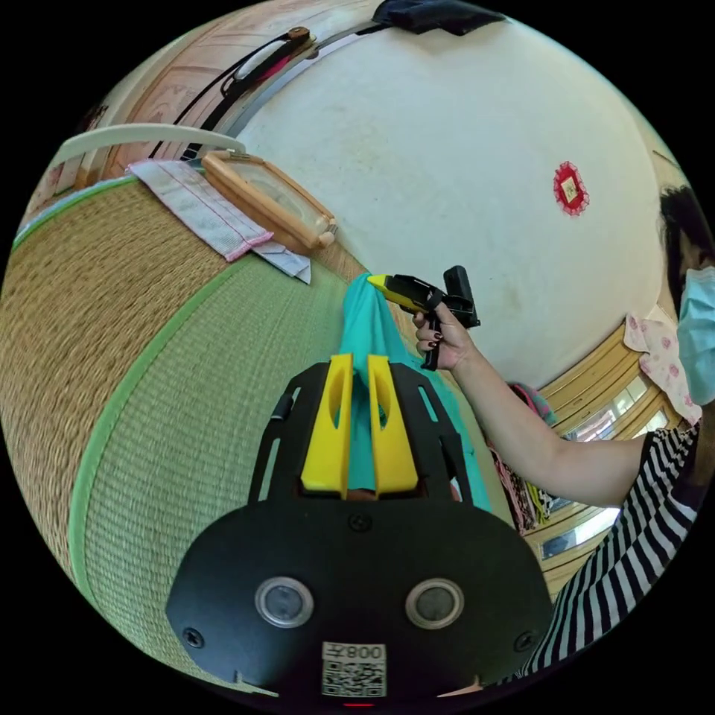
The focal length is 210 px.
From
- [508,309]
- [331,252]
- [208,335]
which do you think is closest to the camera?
[208,335]

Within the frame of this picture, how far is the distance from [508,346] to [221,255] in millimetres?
1943

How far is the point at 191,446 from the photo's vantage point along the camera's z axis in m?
0.162

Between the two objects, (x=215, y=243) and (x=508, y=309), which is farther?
(x=508, y=309)

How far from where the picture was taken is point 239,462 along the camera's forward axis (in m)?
0.194

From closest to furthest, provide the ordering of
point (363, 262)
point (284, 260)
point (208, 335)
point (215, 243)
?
point (208, 335)
point (215, 243)
point (284, 260)
point (363, 262)

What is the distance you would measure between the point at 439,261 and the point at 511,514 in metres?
1.540

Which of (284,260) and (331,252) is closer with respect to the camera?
(284,260)

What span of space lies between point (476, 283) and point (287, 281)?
1.145 meters

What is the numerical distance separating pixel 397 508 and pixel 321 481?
0.087 feet

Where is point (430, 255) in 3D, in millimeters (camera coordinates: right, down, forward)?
(375, -583, 1000)

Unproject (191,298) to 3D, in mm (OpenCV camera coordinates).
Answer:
(-250, -97, 239)

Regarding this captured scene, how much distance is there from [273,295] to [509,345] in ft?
5.986

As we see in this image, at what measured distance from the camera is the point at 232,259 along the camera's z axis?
33.8 centimetres

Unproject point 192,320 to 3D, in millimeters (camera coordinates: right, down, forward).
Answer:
(-230, -59, 228)

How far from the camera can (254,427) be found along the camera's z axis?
231 mm

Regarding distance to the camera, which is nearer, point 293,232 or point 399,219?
point 293,232

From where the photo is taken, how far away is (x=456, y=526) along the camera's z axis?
0.044m

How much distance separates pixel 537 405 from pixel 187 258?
2.436 metres

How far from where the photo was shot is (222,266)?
12.58 inches

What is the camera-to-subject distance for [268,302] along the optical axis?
0.371 metres

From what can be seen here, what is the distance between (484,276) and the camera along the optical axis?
108.3 cm

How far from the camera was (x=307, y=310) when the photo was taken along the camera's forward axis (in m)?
0.459
